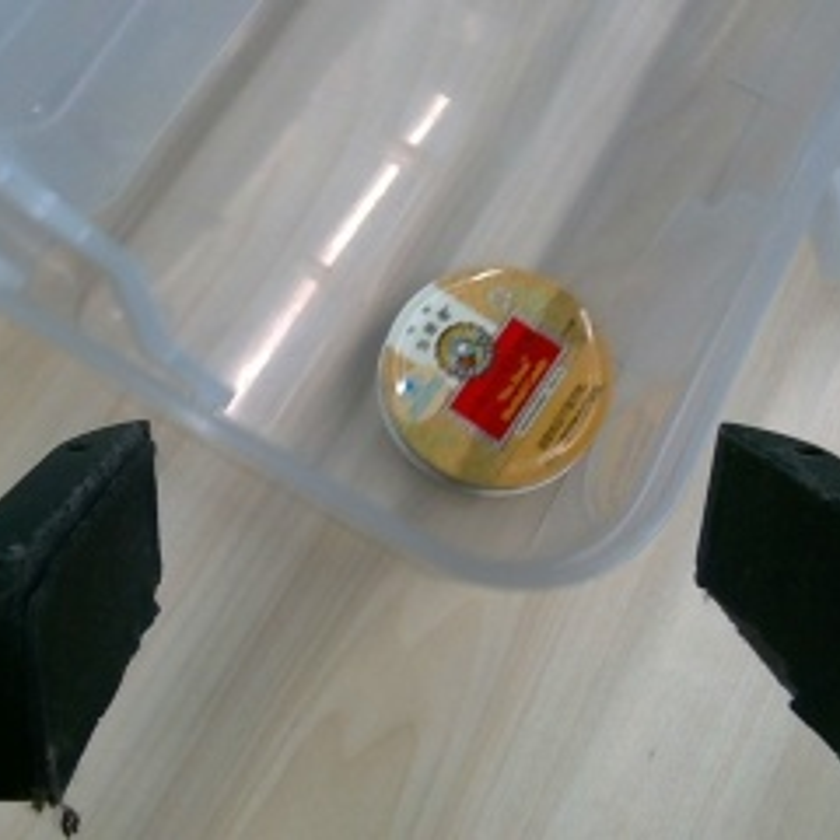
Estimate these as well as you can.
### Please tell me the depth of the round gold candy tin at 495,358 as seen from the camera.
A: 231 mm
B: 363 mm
A

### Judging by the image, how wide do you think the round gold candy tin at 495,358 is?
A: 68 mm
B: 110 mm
A

